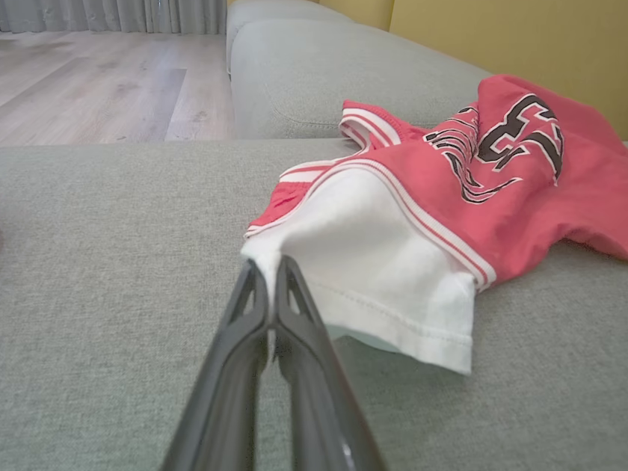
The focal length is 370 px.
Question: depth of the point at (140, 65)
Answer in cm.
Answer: 205 cm

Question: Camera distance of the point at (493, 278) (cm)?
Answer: 19 cm

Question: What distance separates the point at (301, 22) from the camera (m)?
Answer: 1.26 m

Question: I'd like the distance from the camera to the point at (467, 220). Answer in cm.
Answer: 23 cm

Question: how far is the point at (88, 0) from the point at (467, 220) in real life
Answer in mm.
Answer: 3699 mm

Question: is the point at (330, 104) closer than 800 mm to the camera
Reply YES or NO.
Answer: YES

